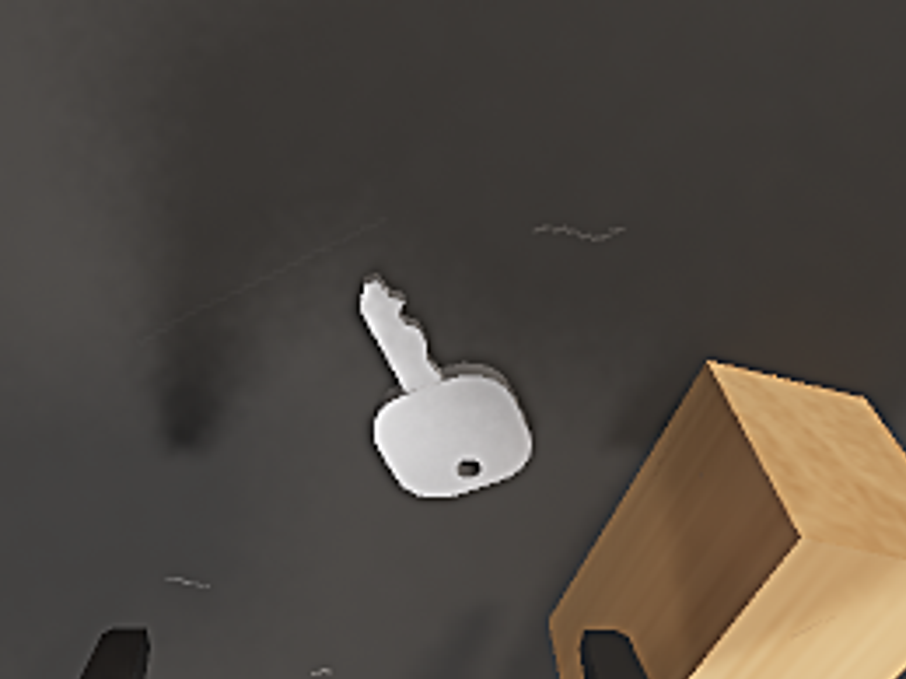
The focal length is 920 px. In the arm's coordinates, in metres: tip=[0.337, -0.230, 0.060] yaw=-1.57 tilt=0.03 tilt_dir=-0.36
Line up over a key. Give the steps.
Key: pixel (439, 411)
Where the gripper would land: (363, 499)
Error right in the picture ~ 0.011 m
Error up in the picture ~ 0.022 m
Picture right, in the arm's axes = (cos(yaw), sin(yaw)) = (cos(-1.57), sin(-1.57)) = (0.001, -1.000)
Picture up, in the arm's axes = (-sin(yaw), cos(yaw)) = (1.000, 0.001)
Move = error right * picture right + error up * picture up = 0.011 * (0.001, -1.000) + 0.022 * (1.000, 0.001) = (0.022, -0.011) m
New position = tip + move = (0.337, -0.230) + (0.022, -0.011) = (0.359, -0.241) m
Length of the move = sqrt(0.022**2 + (-0.011)**2) = 0.025 m
Lined up before the move (within 0.02 m)? 0.025 >= 0.02, so no
